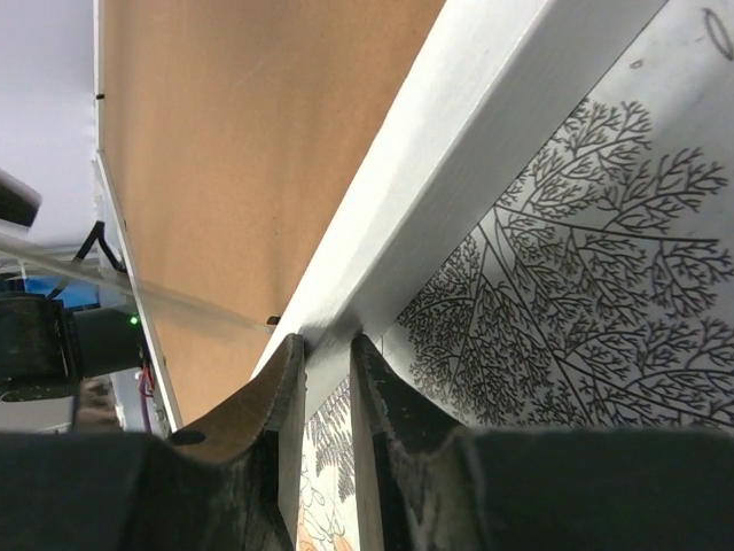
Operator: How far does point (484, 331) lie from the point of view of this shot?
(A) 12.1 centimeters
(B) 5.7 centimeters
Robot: A
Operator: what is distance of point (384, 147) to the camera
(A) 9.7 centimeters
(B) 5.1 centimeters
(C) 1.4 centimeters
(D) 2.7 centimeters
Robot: A
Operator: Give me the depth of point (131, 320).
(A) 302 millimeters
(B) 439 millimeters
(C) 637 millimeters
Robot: B
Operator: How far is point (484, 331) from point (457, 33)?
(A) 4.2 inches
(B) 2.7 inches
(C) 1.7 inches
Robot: B
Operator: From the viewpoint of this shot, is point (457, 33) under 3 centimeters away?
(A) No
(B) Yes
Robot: A
